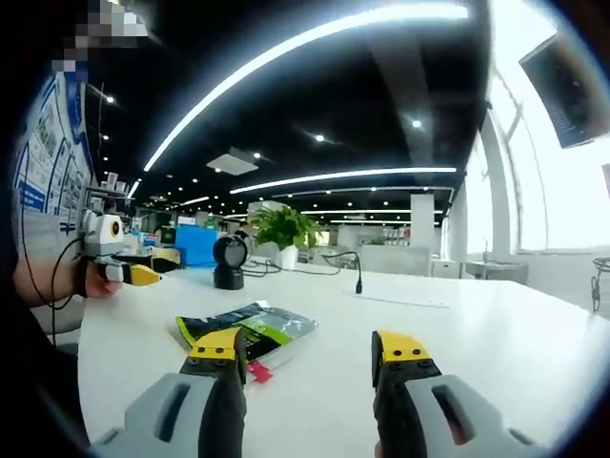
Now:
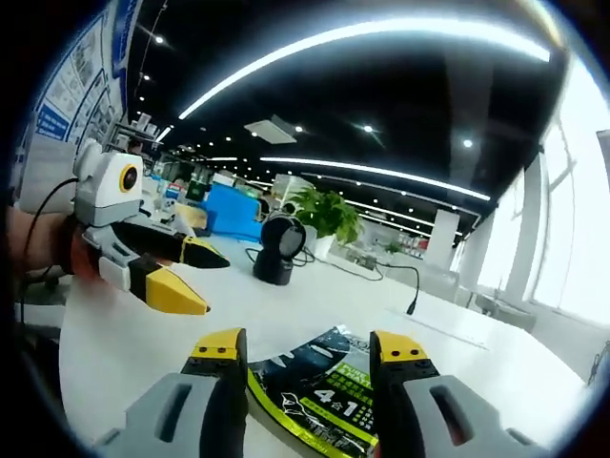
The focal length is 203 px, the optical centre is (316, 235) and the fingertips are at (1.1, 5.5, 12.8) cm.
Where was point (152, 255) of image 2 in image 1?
[134, 263]
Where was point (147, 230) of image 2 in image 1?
[131, 260]
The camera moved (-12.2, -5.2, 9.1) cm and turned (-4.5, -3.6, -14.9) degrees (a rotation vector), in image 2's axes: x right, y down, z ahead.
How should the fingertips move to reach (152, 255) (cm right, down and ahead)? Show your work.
In image 1: (134, 263)
Lens distortion: too large to triangulate
Depth ≈ 15.9 cm
Right of the camera ≈ -17.3 cm
Down from the camera ≈ 2.0 cm
From the fingertips = (right, down, depth) - fingertips = (-17.3, 2.0, 15.9) - (1.1, 5.5, 12.8) = (-18.4, -3.5, 3.1) cm
If I closed now, would that point be between the fingertips? no
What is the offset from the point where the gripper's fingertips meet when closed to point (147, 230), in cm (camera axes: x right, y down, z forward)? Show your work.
In image 1: (131, 260)
Lens distortion: too large to triangulate
Depth ≈ 15.3 cm
Right of the camera ≈ -17.4 cm
Down from the camera ≈ -0.6 cm
From the fingertips = (right, down, depth) - fingertips = (-17.4, -0.6, 15.3) - (1.1, 5.5, 12.8) = (-18.5, -6.1, 2.5) cm
If I closed now, would that point be between the fingertips? no
